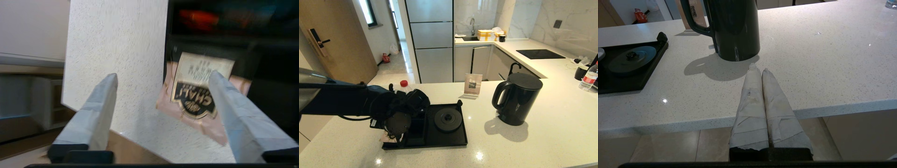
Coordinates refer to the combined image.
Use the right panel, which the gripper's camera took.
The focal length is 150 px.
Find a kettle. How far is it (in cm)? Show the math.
Location: (736, 28)
Endpoints: (693, 30), (758, 30)
Span in pixels = 758 - 693 = 65 px
Actual span ≈ 18.1 cm
Depth = focal length * actual span / span in pixels = 150 * 18.1 / 65 = 41.8 cm
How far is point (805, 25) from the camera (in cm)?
56.8
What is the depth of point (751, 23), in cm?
39.1
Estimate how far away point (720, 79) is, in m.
0.40
